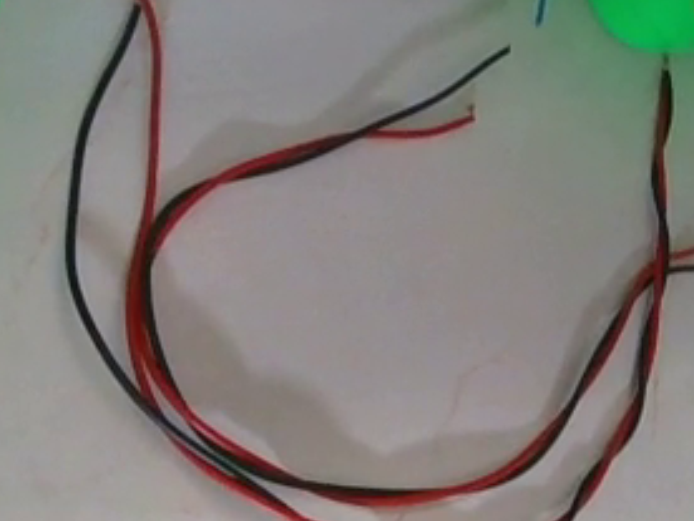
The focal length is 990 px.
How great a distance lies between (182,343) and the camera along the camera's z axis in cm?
32.7

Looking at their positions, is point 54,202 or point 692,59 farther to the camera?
point 692,59

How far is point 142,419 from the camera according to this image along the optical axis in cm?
31.3

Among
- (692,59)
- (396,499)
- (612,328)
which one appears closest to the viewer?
(396,499)

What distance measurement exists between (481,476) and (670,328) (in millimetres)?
131

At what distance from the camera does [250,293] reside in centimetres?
34.4

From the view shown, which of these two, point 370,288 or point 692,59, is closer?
point 370,288

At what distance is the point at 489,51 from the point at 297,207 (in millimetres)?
130

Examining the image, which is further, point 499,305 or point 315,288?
point 499,305

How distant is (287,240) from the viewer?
358mm

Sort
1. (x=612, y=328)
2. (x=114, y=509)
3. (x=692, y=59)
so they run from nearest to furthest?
1. (x=114, y=509)
2. (x=612, y=328)
3. (x=692, y=59)

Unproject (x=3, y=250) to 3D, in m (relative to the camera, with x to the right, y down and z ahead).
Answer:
(-0.105, -0.003, 0.306)

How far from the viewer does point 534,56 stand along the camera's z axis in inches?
17.66

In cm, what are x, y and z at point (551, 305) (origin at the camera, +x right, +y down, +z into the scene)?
(8.6, 1.9, 41.3)

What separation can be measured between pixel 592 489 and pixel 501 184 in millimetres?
130

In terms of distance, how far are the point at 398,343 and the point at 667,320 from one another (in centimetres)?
14.8

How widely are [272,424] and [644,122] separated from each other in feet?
0.830

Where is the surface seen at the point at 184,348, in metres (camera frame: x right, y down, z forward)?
(-0.053, 0.029, 0.327)

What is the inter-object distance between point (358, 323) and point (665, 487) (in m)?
0.161

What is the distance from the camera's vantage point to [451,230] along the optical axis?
0.397 m

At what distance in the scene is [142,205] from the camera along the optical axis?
0.333m

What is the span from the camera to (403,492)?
0.351 meters

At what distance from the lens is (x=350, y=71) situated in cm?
39.3
